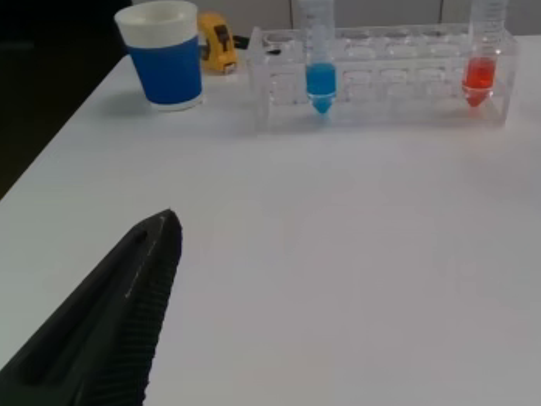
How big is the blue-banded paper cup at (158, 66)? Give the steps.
Physical size ~ 10.6 cm
Edge pixels: (155, 2), (161, 109)
Size in pixels = sqrt((161 - 155)**2 + (109 - 2)**2) = 107 px
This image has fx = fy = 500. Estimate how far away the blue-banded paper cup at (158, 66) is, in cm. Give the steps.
Depth = focal length * physical size / size in pixels = 500 * 10.6 / 107 = 49.5 cm
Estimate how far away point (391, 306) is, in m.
0.298
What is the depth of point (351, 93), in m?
0.460
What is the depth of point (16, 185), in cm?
41.9
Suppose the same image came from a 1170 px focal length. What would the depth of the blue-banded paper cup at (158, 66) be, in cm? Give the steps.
Depth = focal length * physical size / size in pixels = 1170 * 10.6 / 107 = 115.9 cm
